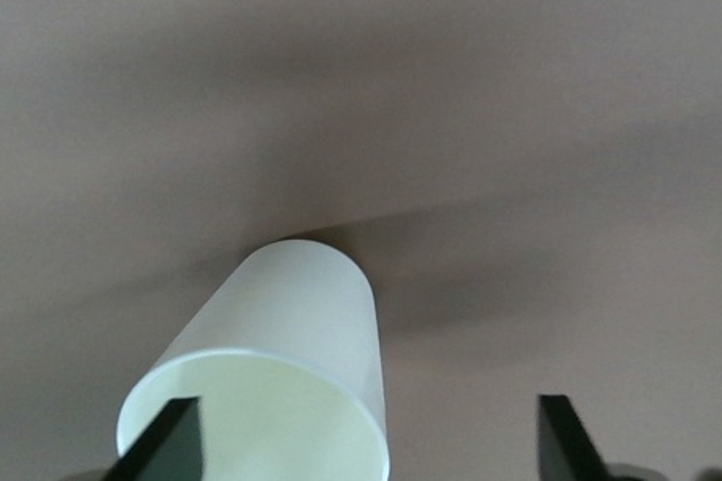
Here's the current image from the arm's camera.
Where does the cup at (x=280, y=353) sit laterally compared with the fingertips? [centimeters] Use signs: + is right. -> -2.3
